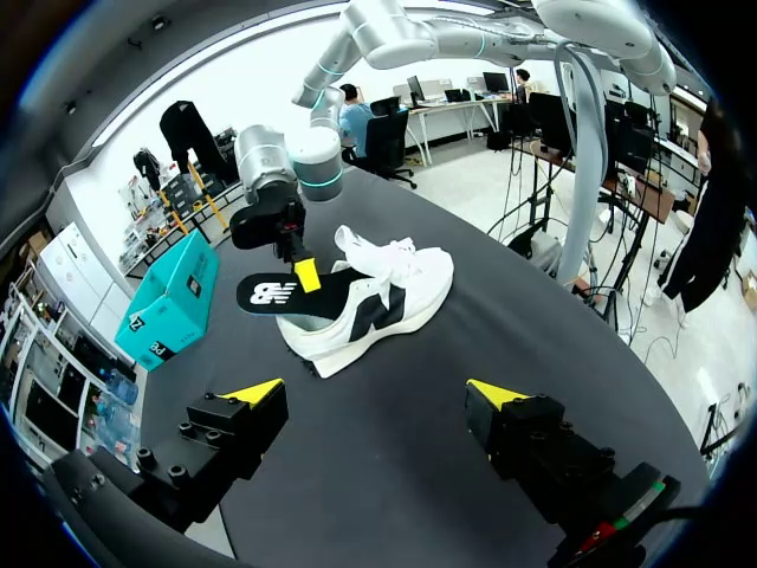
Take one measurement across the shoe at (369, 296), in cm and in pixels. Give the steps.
True size: about 24.7 cm
Edges: (317, 371), (409, 239)
Size in the image = sqrt((409 - 317)^2 + (371 - 239)^2) = 161 px
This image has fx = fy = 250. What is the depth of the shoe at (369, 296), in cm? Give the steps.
Depth = focal length * true size / size in the image = 250 * 24.7 / 161 = 38.4 cm
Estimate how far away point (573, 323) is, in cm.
29.3
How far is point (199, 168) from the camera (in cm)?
204.7
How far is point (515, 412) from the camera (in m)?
0.06
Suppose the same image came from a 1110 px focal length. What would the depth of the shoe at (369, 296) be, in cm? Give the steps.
Depth = focal length * true size / size in the image = 1110 * 24.7 / 161 = 170.3 cm
